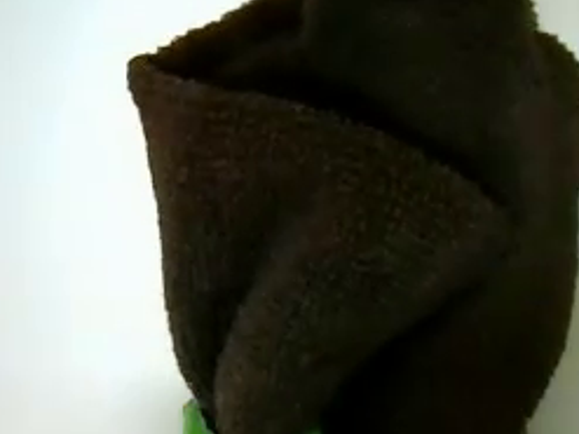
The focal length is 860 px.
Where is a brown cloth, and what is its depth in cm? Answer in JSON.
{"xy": [369, 141], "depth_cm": 12.0}
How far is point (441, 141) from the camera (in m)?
0.124
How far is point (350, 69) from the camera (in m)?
0.125
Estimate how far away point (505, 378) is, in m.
0.133
